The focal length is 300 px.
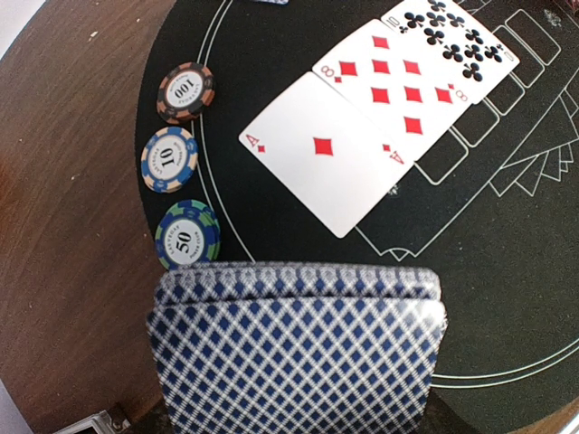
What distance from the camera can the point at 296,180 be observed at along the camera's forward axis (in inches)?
6.66

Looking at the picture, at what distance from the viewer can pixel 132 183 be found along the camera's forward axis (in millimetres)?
187

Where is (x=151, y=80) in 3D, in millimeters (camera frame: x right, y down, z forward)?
(-105, -105, 186)

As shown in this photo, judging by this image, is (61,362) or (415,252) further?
(61,362)

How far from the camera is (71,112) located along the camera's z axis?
7.86 inches

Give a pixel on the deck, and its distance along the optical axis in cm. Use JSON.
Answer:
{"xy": [298, 353], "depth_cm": 5.5}

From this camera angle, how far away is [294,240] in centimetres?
16.9

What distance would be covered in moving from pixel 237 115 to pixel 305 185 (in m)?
0.062

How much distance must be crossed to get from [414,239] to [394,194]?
2.7 cm

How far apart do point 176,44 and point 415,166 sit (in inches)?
7.33

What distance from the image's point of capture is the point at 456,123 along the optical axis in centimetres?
15.9

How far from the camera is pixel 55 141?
0.201 meters

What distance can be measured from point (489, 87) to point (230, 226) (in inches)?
7.30

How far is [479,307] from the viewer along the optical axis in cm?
15.3

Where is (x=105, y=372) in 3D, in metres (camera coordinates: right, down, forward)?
(-0.149, 0.115, 0.186)

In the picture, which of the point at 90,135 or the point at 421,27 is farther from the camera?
the point at 90,135

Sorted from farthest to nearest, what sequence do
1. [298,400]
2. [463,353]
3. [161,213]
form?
1. [161,213]
2. [463,353]
3. [298,400]

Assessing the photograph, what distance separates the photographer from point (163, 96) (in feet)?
0.566
